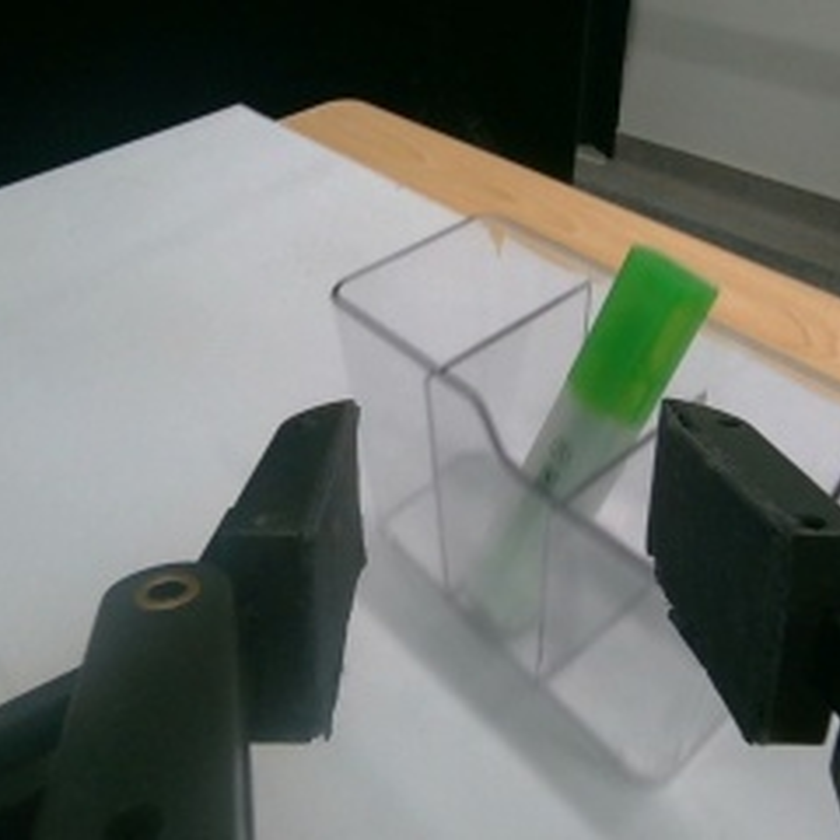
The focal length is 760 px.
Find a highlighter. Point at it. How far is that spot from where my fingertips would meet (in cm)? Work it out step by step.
Where the fingertips would meet: pixel (499, 478), depth ≈ 11.2 cm
Highlighter: pixel (659, 299), depth ≈ 18.7 cm
Ahead = object depth - fingertip depth = 18.7 - 11.2 = 7.5 cm
Right of the fingertips ≈ 4.6 cm
Down from the fingertips ≈ -3.8 cm
Distance = √(ahead² + right² + down²) = √(7.5² + 4.6² + (-3.8)²) = 9.6 cm
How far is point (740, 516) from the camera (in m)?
0.08
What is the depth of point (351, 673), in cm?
22.9
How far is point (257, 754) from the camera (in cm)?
21.3
